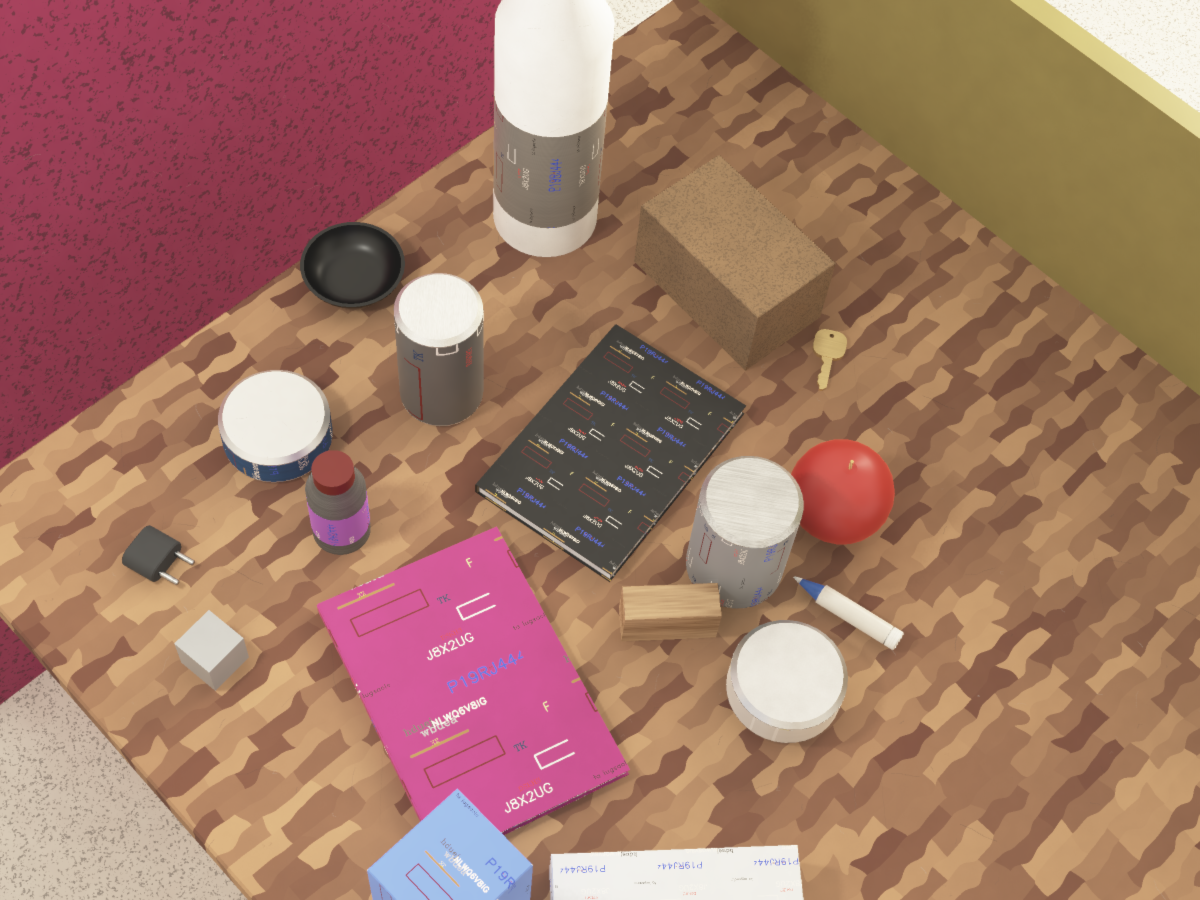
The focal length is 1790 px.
measured depth of the book at <472, 686>	4.2 ft
the point at <573, 875> distance from lens	3.9 ft
camera depth of the can at <275, 425>	4.5 ft
